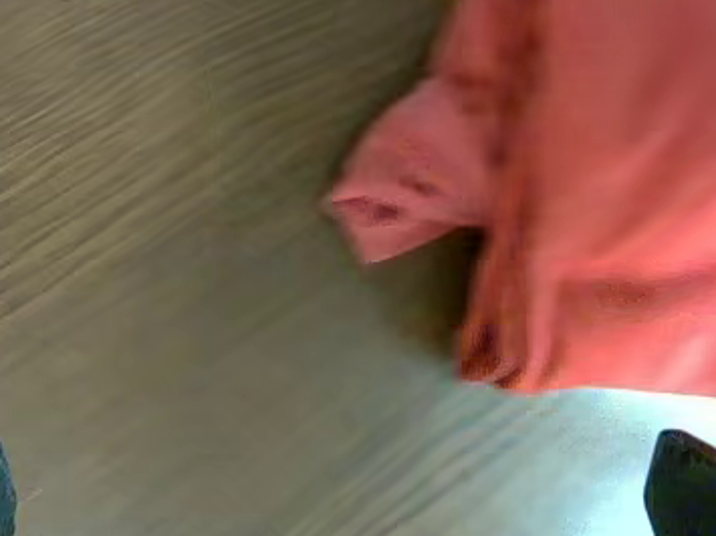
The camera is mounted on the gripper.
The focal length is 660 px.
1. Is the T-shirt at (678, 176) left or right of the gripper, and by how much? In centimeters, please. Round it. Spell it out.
Right: fourteen centimetres
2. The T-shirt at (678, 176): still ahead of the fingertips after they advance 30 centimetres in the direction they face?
Nope
